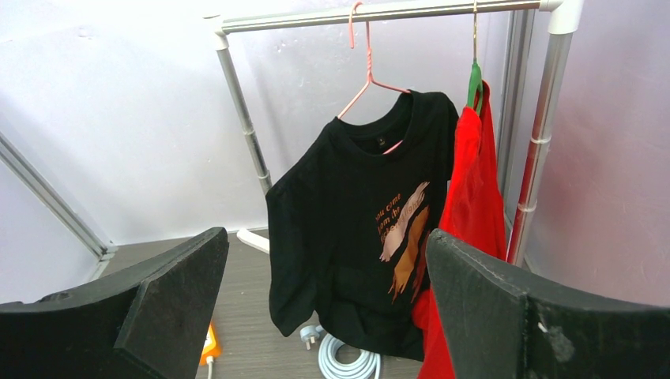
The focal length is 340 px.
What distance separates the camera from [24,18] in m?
0.664

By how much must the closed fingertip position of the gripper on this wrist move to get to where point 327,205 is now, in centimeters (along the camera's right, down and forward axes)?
(-0.2, -0.1, 32.7)

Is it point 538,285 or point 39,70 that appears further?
point 39,70

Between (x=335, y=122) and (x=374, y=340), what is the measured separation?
1.232ft

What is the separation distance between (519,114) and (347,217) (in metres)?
0.464

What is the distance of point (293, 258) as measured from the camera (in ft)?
1.511

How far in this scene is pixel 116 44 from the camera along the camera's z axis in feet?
2.253

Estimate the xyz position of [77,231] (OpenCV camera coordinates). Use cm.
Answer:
(-75.5, 11.3, 100.6)

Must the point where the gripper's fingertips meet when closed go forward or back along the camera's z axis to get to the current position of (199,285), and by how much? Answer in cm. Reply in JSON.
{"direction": "back", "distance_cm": 3.0}

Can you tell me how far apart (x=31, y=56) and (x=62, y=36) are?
0.097 meters

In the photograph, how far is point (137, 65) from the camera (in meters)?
0.714

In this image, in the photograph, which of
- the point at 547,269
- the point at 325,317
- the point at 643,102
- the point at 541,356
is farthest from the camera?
the point at 547,269

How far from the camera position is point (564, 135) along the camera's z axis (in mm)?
540

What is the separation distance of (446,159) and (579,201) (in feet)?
0.712

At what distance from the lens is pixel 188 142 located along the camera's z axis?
827 mm

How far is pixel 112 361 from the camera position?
0.238ft

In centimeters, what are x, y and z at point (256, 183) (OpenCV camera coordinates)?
(-19.4, -2.7, 89.5)

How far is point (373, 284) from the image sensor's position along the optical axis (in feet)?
1.886

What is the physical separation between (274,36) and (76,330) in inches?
27.17

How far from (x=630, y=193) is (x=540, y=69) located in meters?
0.286

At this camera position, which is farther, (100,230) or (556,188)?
(100,230)

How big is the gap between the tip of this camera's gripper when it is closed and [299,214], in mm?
300

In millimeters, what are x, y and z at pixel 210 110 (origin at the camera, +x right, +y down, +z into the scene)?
(-272, -188, 771)

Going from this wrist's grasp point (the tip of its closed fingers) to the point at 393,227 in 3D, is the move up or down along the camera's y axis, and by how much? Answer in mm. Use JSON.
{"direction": "down", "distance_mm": 40}

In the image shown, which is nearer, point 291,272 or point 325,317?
point 291,272

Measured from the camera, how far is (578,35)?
47.3cm

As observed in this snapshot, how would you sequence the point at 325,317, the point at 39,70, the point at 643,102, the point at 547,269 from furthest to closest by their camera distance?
the point at 39,70
the point at 547,269
the point at 325,317
the point at 643,102
